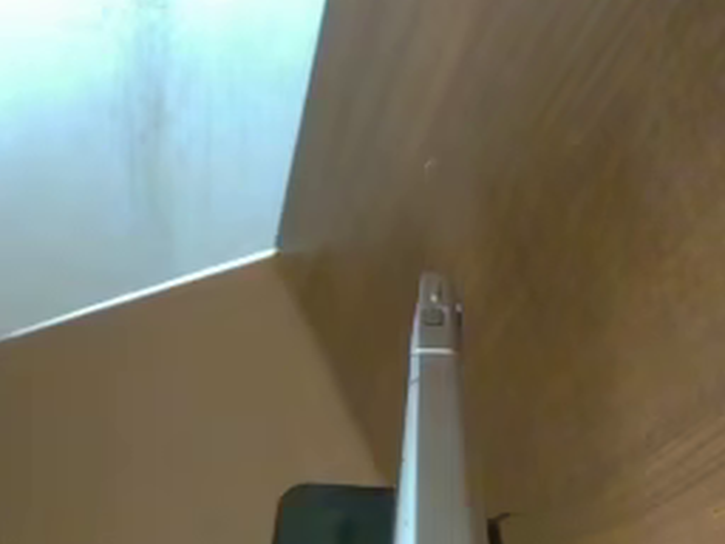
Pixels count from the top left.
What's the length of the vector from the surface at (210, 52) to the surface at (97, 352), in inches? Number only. 14.4
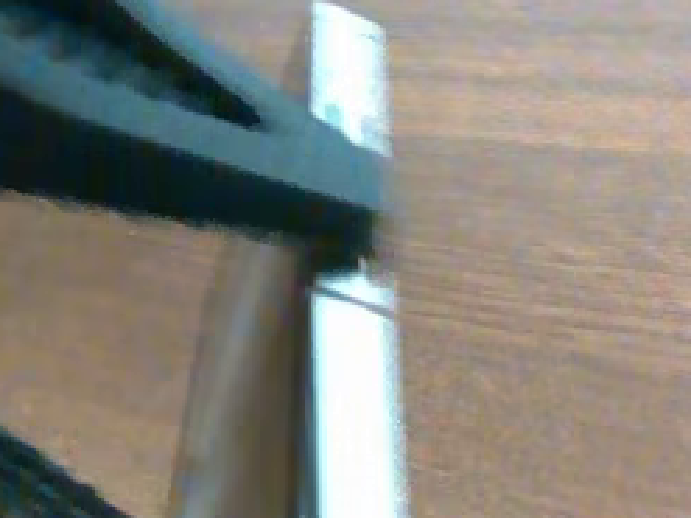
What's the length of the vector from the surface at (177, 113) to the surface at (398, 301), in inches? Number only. 12.9
